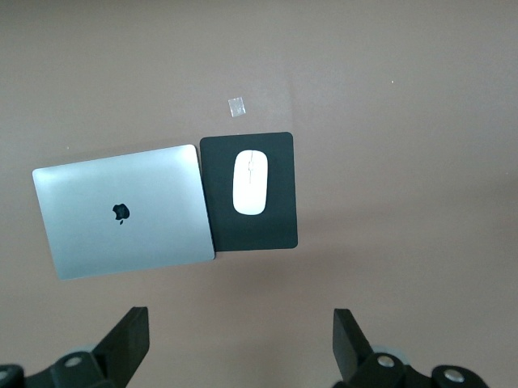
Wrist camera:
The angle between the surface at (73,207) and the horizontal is 0°.
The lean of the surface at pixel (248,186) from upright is 86°.
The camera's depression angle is 82°.
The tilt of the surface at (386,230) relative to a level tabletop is 0°.
